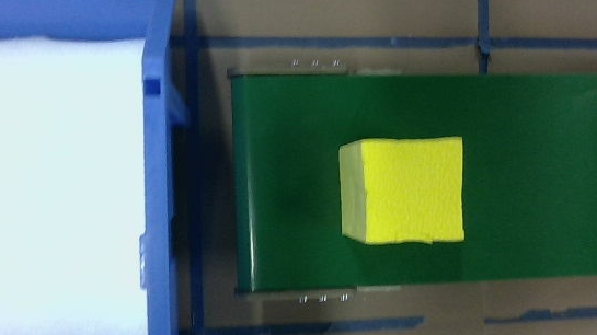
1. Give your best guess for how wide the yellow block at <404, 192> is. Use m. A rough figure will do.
0.08 m
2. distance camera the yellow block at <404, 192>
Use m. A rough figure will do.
0.30 m
